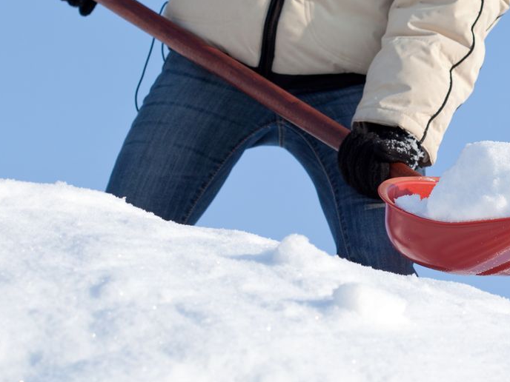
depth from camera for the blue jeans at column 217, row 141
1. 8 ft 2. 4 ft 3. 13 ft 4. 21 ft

1.

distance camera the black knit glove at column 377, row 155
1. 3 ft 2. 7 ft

2.

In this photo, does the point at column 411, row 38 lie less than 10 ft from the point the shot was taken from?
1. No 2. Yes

2.

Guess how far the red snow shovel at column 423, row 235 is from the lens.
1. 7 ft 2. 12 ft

1.

